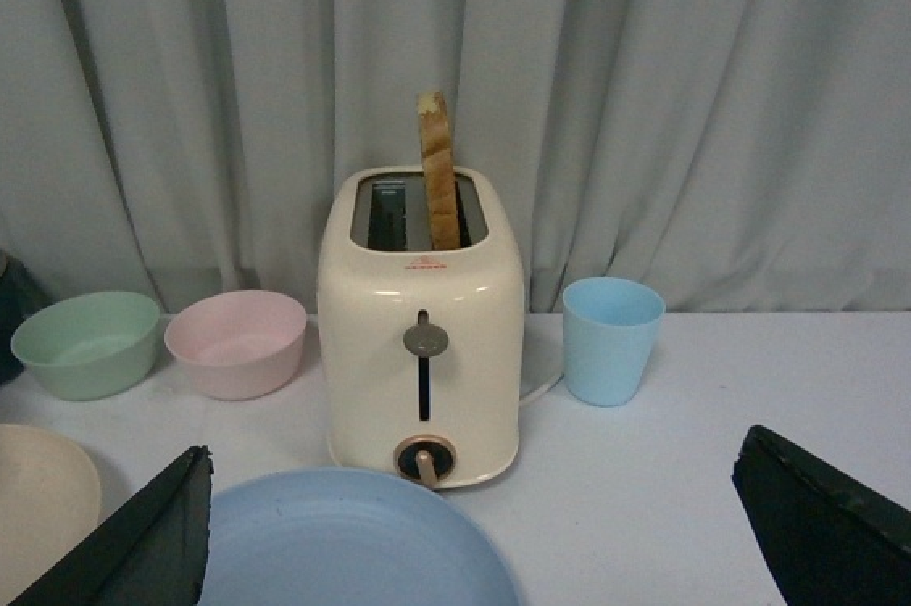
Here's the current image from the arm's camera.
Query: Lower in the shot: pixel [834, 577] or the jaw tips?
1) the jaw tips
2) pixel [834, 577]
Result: 2
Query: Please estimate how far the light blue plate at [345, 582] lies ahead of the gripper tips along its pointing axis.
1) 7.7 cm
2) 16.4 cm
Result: 2
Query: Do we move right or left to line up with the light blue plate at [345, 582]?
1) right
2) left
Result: 2
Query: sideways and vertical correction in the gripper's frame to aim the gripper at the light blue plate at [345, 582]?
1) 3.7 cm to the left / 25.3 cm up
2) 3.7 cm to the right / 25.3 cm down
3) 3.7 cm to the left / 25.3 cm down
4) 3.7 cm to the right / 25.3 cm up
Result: 3
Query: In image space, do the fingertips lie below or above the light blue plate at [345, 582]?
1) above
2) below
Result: 1
